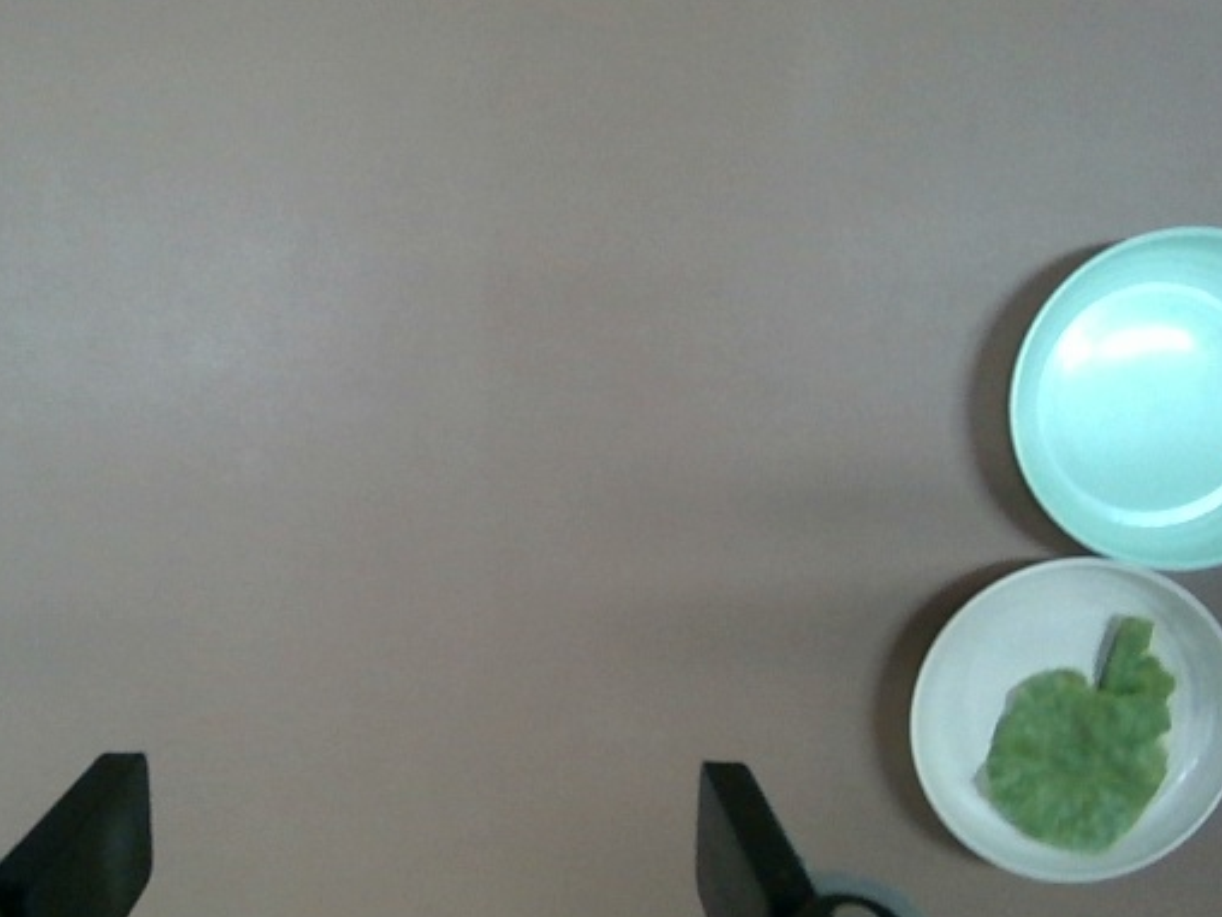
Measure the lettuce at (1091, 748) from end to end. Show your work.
Physical size ≈ 11.8 cm
Endpoints: (995, 807), (1167, 702)
Size in pixels = √((1167 − 995)² + (807 − 702)²) = 202 px
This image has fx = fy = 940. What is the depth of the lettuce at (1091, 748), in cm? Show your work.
Distance = focal length × physical size / size in pixels = 940 × 11.8 / 202 = 54.9 cm
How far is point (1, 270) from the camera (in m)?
0.57
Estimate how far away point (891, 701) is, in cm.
57.9
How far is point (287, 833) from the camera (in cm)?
59.2
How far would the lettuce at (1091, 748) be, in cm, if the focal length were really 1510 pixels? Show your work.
Distance = focal length × physical size / size in pixels = 1510 × 11.8 / 202 = 88.2 cm
